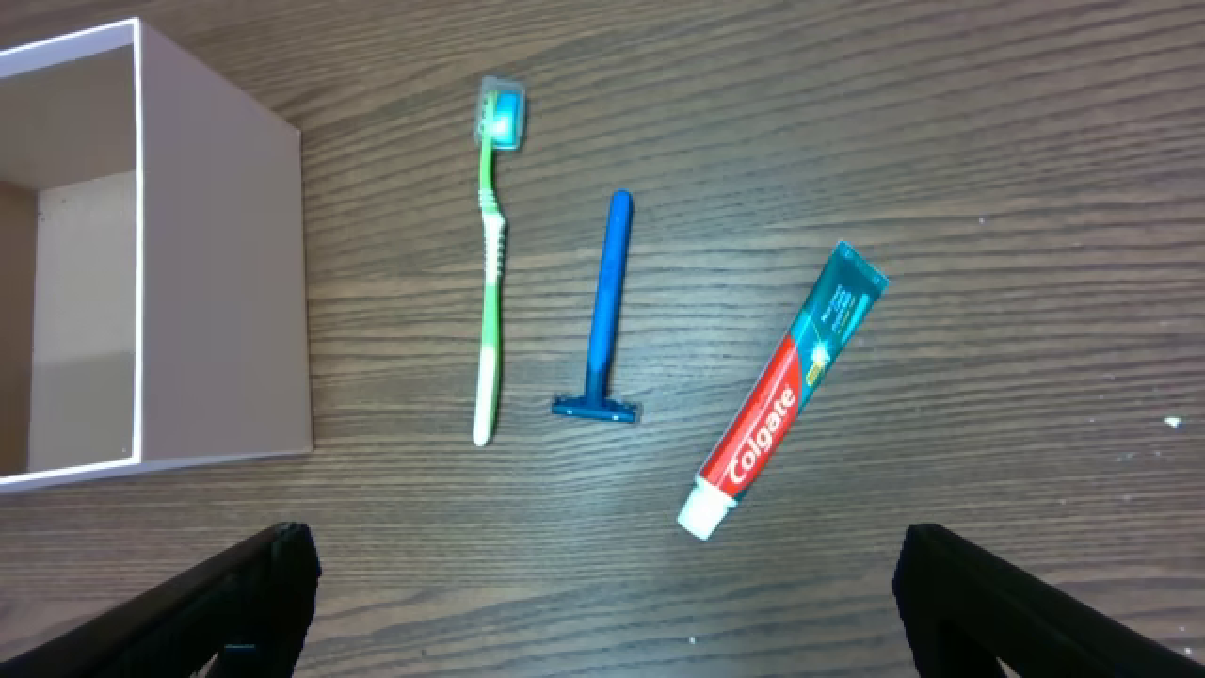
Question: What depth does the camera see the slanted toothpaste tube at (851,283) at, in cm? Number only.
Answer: 27.6

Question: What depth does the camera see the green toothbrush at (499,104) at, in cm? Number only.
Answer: 32.1

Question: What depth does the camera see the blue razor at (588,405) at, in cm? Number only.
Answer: 29.1

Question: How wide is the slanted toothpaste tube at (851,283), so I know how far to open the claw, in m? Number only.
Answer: 0.022

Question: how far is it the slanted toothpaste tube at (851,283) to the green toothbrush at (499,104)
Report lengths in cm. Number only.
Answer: 19.9

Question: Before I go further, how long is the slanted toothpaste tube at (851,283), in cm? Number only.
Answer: 14.4

